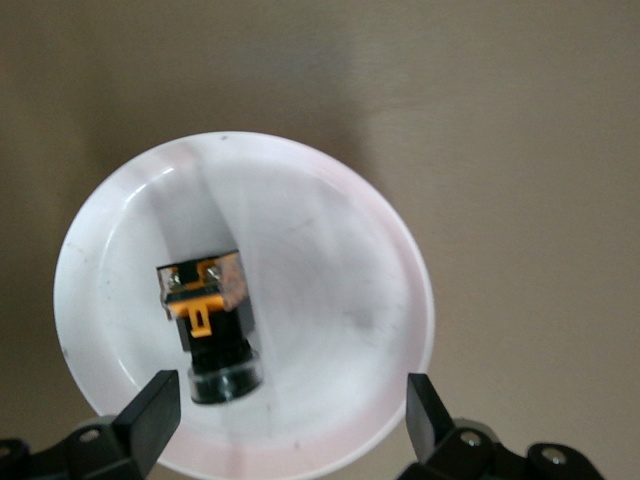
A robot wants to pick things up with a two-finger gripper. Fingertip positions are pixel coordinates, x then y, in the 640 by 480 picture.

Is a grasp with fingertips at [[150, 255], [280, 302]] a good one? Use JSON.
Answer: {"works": true}

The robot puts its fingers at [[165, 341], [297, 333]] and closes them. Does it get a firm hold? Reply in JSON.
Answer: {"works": true}

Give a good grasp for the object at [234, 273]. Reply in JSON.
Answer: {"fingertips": [[170, 323], [271, 302]]}

